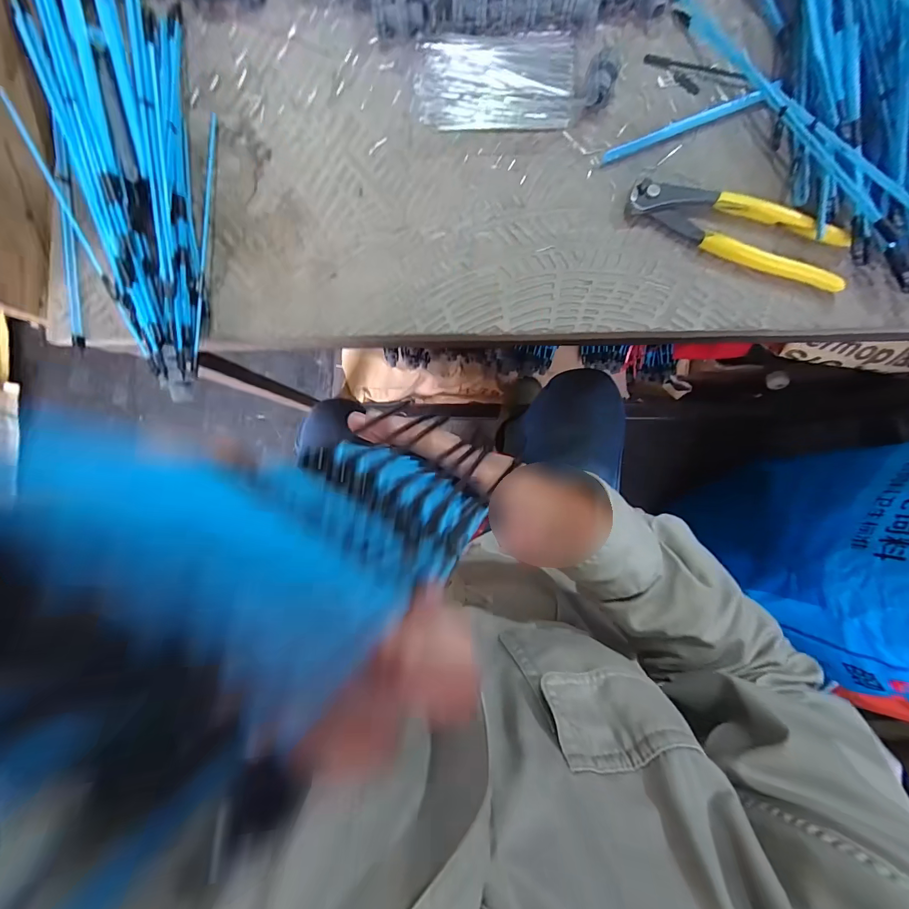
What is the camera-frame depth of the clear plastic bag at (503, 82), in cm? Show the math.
Edge pixels: (412, 82), (574, 81)
True size parallel to the image plane ≈ 12.9 cm
Apparent size = √((574 - 412)² + (82 - 81)²) = 162 px
Focal length ≈ 400 px
Depth = focal length × true size / apparent size = 400 × 12.9 / 162 = 31.9 cm
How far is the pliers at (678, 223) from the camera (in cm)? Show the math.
Edge pixels: (626, 207), (845, 280)
True size parallel to the image plane ≈ 17.3 cm
Apparent size = √((845 - 626)² + (280 - 207)²) = 231 px
Depth = focal length × true size / apparent size = 400 × 17.3 / 231 = 30.0 cm
